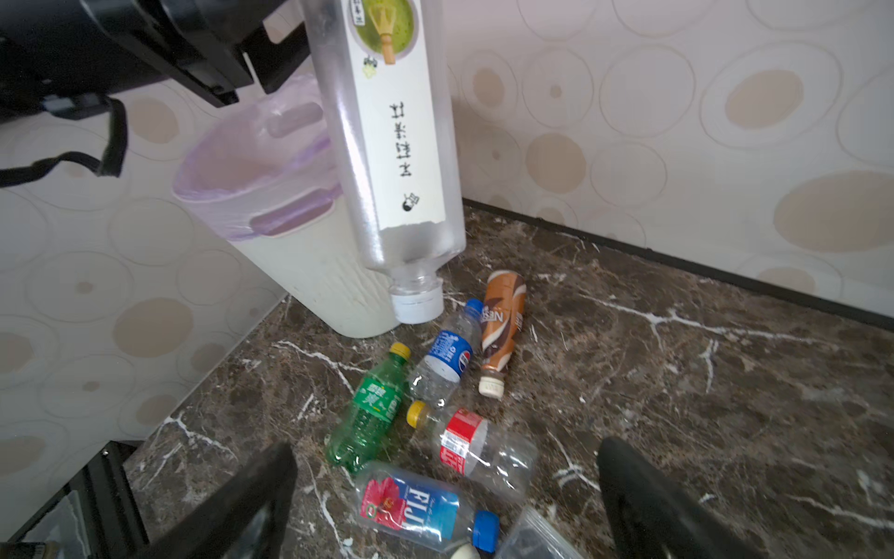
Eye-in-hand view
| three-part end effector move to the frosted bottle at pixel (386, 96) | 2.4 cm left / 9.2 cm up / 9.3 cm forward. |
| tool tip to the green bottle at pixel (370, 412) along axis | 22.2 cm. |
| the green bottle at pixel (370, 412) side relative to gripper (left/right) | Left. |
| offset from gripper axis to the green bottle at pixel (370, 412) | 9.3 cm left / 23.5 cm down. |
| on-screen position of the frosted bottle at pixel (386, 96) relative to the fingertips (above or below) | Above. |
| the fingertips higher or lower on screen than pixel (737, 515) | Higher. |
